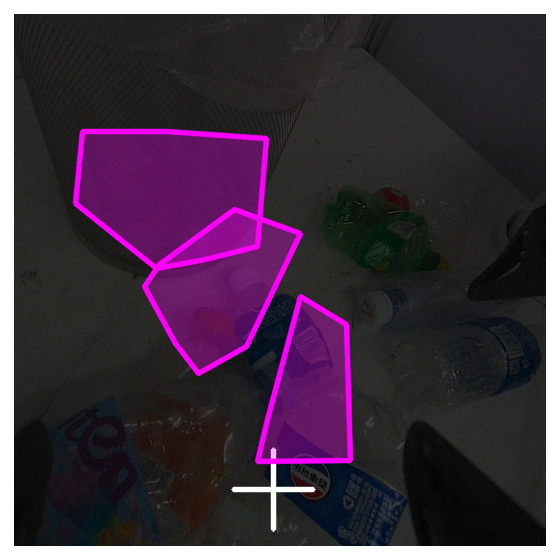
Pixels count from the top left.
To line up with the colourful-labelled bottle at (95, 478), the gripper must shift left.
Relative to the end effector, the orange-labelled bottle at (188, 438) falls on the left.
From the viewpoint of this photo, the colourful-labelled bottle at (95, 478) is 20.0 cm away.
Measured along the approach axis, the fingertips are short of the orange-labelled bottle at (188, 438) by 10.4 cm.
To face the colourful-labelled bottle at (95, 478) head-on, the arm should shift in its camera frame down.
